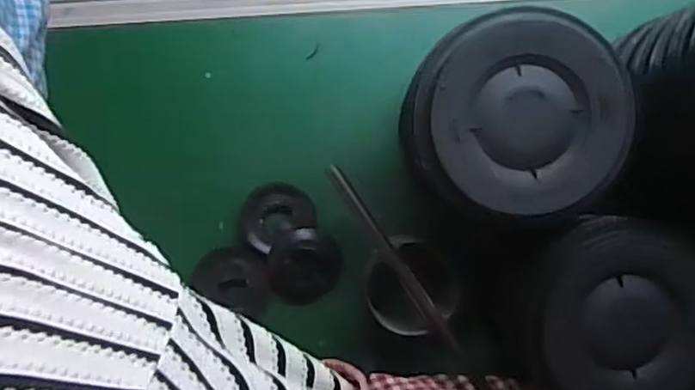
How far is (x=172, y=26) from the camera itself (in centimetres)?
50.6

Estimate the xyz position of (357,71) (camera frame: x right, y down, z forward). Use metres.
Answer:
(0.008, -0.099, 0.513)

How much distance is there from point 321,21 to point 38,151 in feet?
1.07

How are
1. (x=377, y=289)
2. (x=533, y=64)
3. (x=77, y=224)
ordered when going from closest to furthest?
(x=77, y=224) < (x=533, y=64) < (x=377, y=289)

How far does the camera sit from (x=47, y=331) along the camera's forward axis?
17.0 cm

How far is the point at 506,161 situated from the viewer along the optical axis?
1.331ft

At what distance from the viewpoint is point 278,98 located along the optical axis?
20.57 inches

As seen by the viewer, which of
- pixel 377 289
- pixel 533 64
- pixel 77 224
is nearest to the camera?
pixel 77 224

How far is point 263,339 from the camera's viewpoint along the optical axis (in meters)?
0.29

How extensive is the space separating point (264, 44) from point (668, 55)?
0.29 meters

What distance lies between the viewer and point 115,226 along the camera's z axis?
235 millimetres

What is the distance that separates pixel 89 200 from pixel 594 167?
30.4cm

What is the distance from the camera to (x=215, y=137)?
0.52 metres

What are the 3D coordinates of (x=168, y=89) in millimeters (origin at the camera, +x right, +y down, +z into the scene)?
(-146, -86, 519)

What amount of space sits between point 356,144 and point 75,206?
12.74 inches

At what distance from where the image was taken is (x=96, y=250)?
0.22 meters

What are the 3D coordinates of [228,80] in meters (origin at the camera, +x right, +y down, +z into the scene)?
(-0.097, -0.094, 0.519)

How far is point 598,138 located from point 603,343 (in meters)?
0.14

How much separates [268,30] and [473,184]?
0.22 meters

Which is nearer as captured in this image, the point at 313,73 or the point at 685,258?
the point at 685,258

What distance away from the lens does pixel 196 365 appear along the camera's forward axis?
222 mm

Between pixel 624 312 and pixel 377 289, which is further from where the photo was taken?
pixel 377 289
